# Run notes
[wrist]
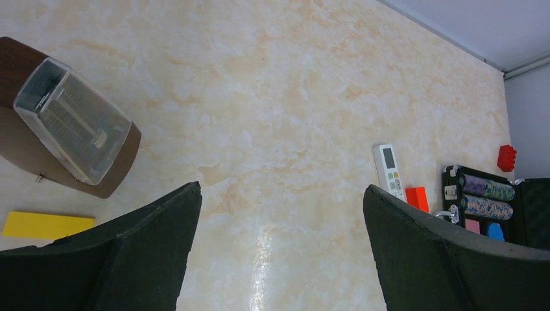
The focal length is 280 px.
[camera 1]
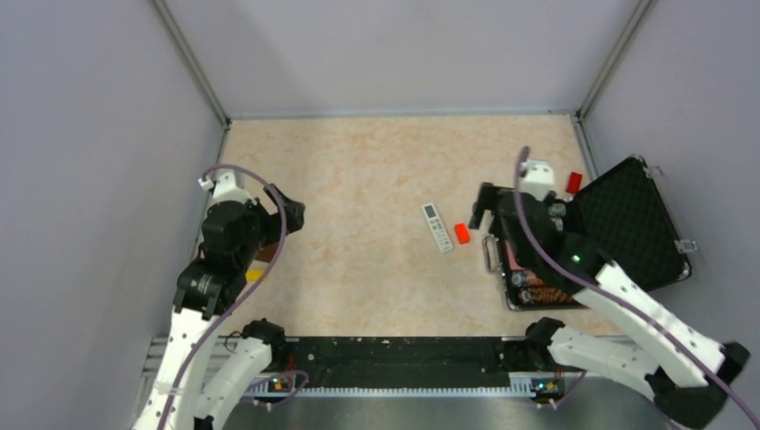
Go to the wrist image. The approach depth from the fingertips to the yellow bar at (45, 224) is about 5.1cm.
